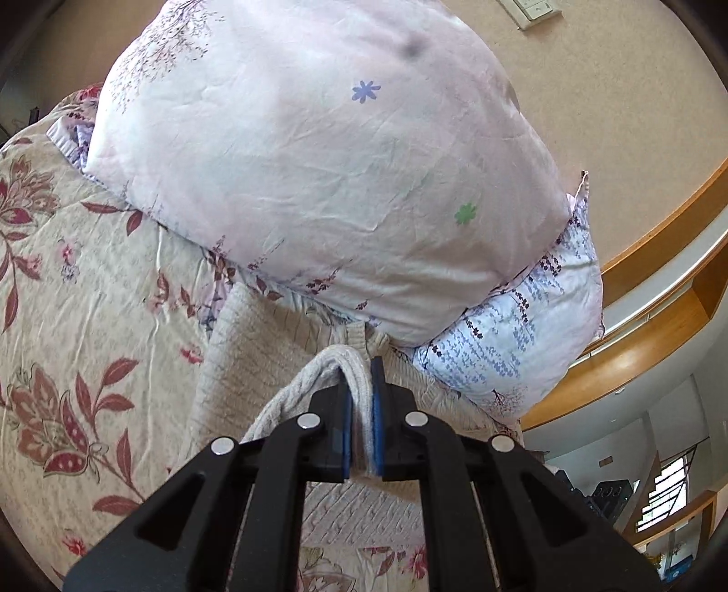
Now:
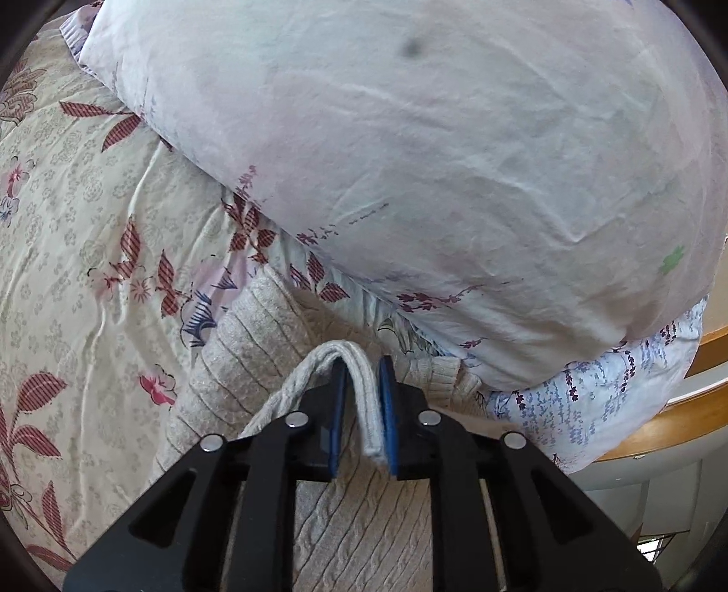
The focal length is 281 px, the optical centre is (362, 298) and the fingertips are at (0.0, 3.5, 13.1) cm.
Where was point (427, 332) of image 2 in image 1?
[333, 307]
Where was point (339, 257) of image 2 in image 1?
[271, 272]
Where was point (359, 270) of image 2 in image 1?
[282, 275]
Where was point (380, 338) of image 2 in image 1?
[308, 317]
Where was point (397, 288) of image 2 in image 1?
[304, 280]
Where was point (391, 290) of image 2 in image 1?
[301, 282]
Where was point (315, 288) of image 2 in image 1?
[263, 294]
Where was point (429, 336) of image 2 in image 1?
[336, 310]
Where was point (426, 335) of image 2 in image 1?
[334, 309]
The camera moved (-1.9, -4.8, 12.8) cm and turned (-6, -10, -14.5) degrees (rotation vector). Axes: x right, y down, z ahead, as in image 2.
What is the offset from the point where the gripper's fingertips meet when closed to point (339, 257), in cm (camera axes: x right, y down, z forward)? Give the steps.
Match in image 1: (271, 272)
Lens distortion: too large to triangulate
Estimated depth ≈ 13.6 cm
Right of the camera = (x − centre x) × depth ÷ focal length = (339 − 362) × 13.6 ÷ 281 = -1.1 cm
Down from the camera = (y − centre y) × depth ÷ focal length = (257 − 298) × 13.6 ÷ 281 = -2.0 cm
From the fingertips = (right, down, depth) − fingertips = (-1.1, -2.0, 13.6) − (0.0, 3.5, 13.1) = (-1.1, -5.5, 0.5) cm
Between the fingers? no
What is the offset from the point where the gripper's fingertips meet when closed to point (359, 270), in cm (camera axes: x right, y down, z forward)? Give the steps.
Match in image 1: (282, 275)
Lens distortion: small
With the camera's turn undone = (282, 275) rotated by (6, 10, 14.5) degrees = (343, 233)
Parallax in y = 233 − 270 = -37 px
Pixels from centre = 233 − 298 = -65 px
Depth = (focal length × move down − pixels from centre × move ahead) ÷ parallax = (281 × (-4.8) − (-65) × 12.8) ÷ (-37) = (-1348.8 − (-832)) ÷ (-37) = -516.8 ÷ (-37) = 14.0 cm
Right of the camera = (x − centre x) × depth ÷ focal length = (359 − 362) × 14.0 ÷ 281 = -0.1 cm
Down from the camera = (y − centre y) × depth ÷ focal length = (270 − 298) × 14.0 ÷ 281 = -1.4 cm
From the fingertips = (right, down, depth) − fingertips = (-0.1, -1.4, 14.0) − (0.0, 3.5, 13.1) = (-0.1, -4.9, 0.9) cm
Between the fingers? no
